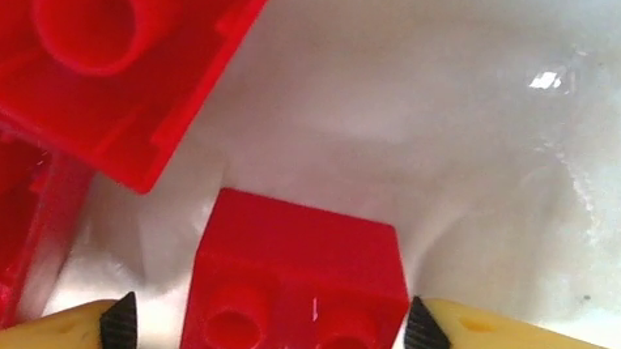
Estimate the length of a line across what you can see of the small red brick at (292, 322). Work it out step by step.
True span: about 3.0 cm
Edges: (189, 299), (393, 346)
Span in the image = sqrt((393 - 189)^2 + (346 - 299)^2) = 209 px
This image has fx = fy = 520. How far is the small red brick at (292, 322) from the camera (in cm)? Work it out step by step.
Depth = focal length * true span / span in the image = 520 * 3.0 / 209 = 7.5 cm
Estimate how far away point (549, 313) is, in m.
0.092
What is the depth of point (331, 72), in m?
0.079
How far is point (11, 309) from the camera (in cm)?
7.9
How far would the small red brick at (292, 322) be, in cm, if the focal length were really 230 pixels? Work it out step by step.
Depth = focal length * true span / span in the image = 230 * 3.0 / 209 = 3.3 cm
